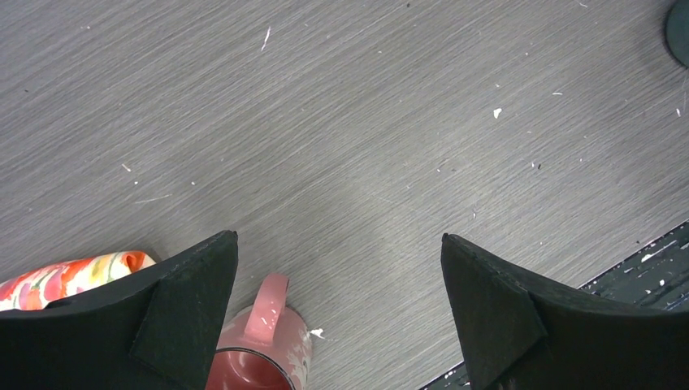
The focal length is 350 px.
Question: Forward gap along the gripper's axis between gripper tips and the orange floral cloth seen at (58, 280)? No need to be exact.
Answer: 5 centimetres

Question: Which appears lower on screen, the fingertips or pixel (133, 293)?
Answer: pixel (133, 293)

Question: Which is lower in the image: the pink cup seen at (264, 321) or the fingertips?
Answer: the pink cup seen at (264, 321)

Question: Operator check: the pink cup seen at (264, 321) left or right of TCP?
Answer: left

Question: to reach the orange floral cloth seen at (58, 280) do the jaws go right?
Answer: nope

